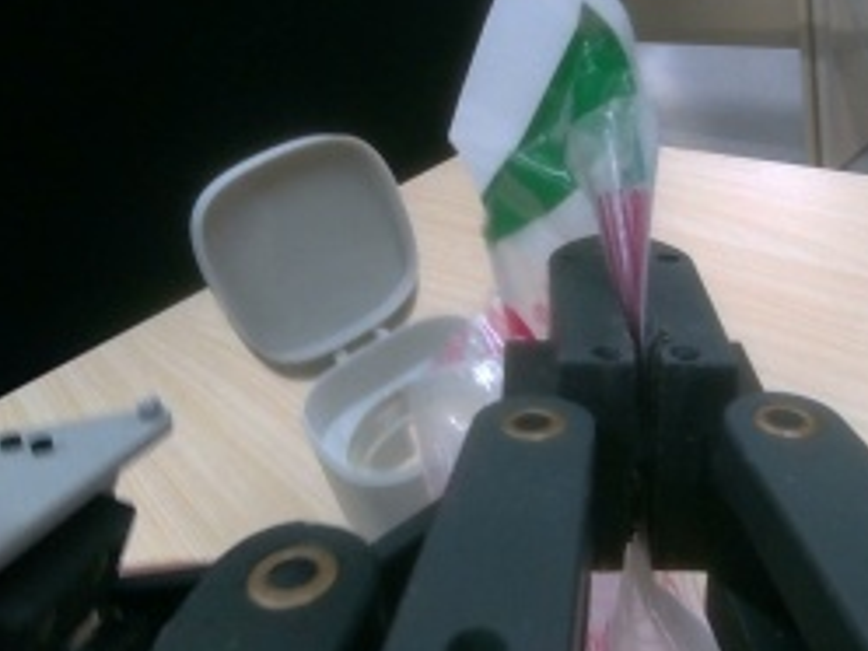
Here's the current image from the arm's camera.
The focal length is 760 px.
* **width across the white flip lid (m):** 0.07
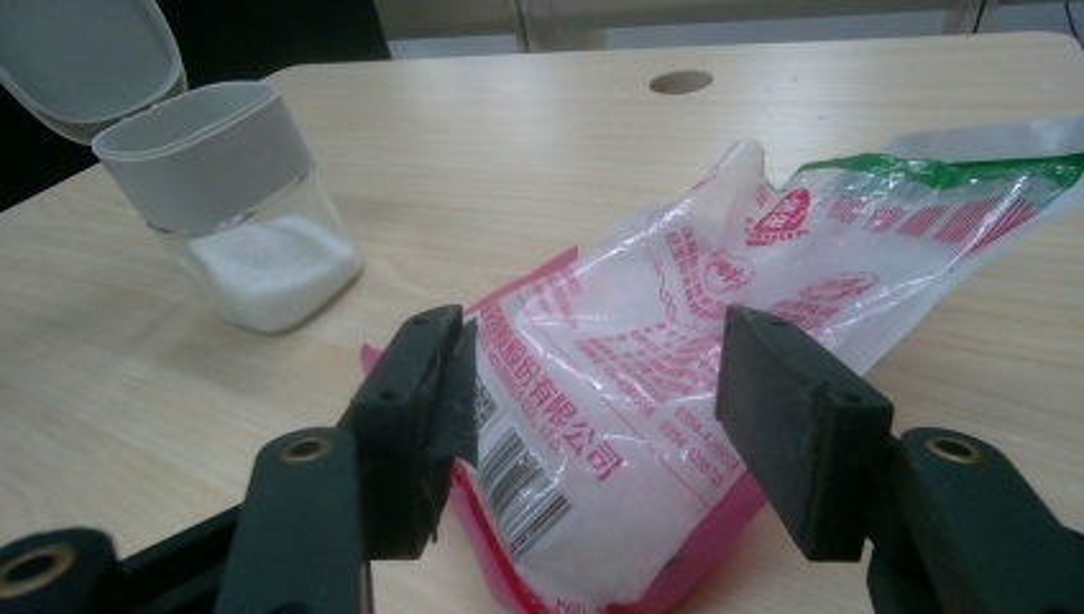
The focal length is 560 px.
* **width across the white container located at (205, 159) (m):** 0.07
